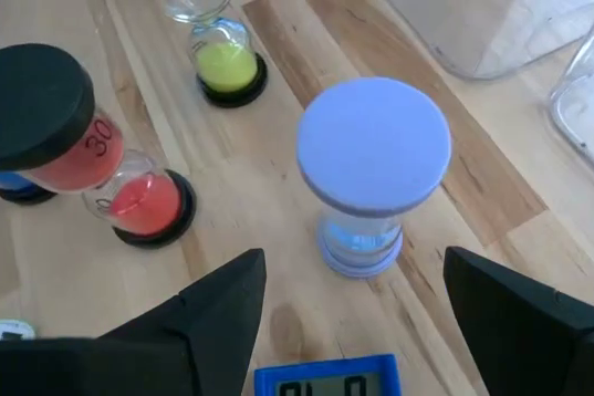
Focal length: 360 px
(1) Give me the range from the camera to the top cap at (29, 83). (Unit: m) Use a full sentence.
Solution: The photo places the top cap at (29, 83) at a depth of 0.114 m.
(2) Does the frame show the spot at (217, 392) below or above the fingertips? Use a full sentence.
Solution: In the frame, the spot at (217, 392) is below the fingertips.
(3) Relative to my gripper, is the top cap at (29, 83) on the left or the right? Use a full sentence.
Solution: Relative to my fingers, the top cap at (29, 83) is on my left.
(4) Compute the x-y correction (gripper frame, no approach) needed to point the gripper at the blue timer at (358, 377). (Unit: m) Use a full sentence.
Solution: To center the blue timer at (358, 377) on the tool axis, the gripper moves 0.003 m to the right and 0.072 m down.
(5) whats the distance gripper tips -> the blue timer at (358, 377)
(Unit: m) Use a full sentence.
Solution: Measured at the fingertips, my distance to the blue timer is 0.075 m.
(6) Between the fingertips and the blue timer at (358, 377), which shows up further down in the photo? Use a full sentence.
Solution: The blue timer at (358, 377) is further down in the photo.
